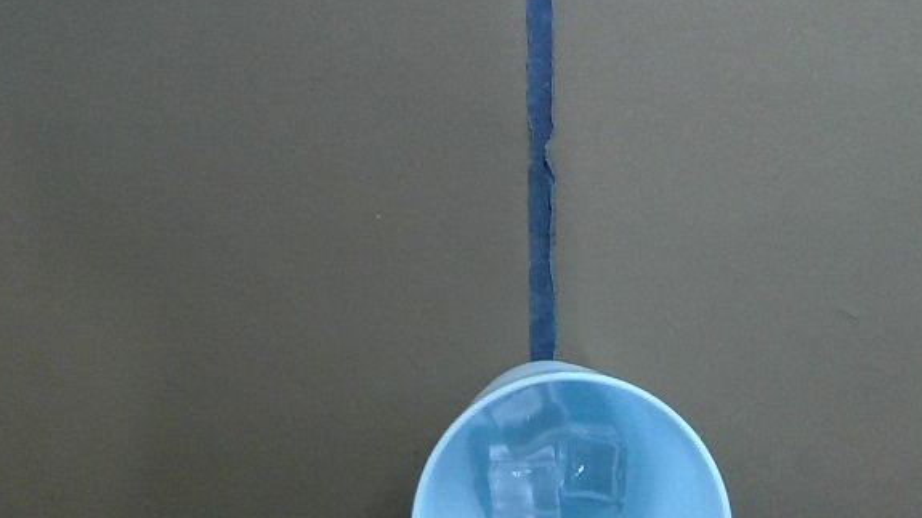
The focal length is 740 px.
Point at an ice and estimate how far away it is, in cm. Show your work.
Pixel: (523, 481)
Edge pixels: (489, 487), (558, 487)
Apparent span = 558 - 489 = 69 px
True span ~ 2.4 cm
Distance = focal length * true span / apparent span = 740 * 2.4 / 69 = 25.7 cm
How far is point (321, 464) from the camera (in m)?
0.262
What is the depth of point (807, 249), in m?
0.261
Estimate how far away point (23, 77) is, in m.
0.273
